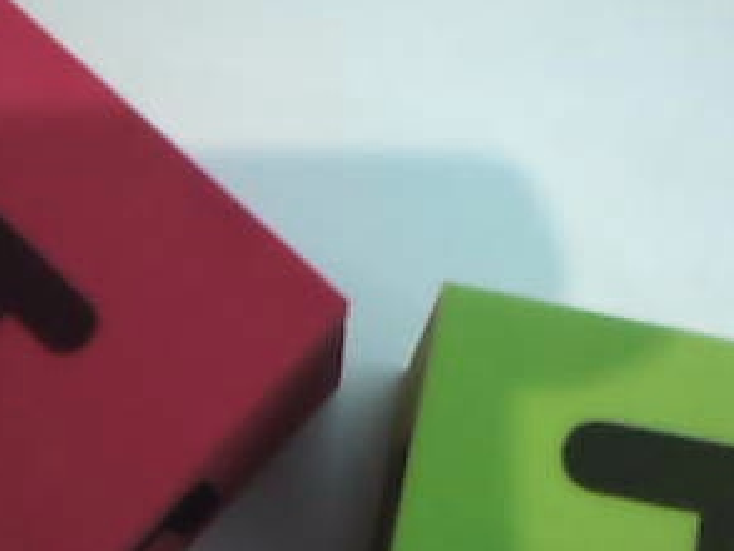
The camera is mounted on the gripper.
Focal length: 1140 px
**Question:** How far from the camera would you say the spot at pixel (259, 492) is?
**Answer:** 150 millimetres

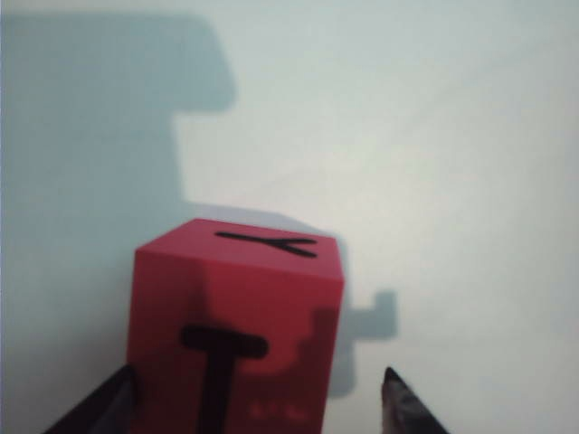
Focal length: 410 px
**Question:** How far from the camera would you say the spot at pixel (18, 241) is?
**Answer:** 144 millimetres

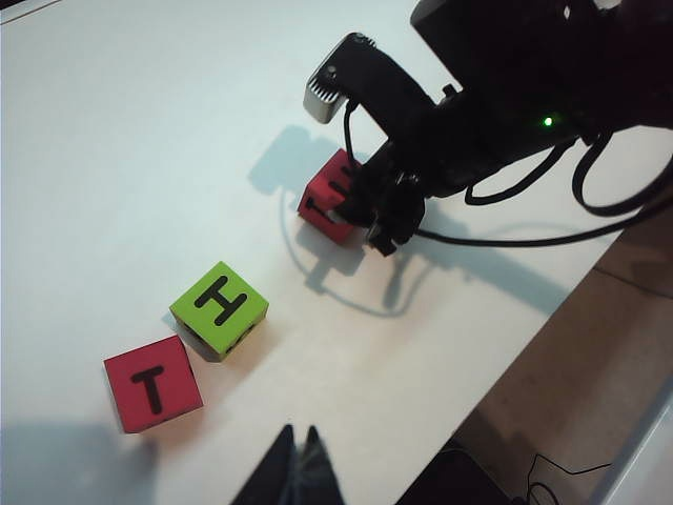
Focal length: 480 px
**Question:** How far from the camera would you say the spot at pixel (355, 82) is?
**Answer:** 314 millimetres

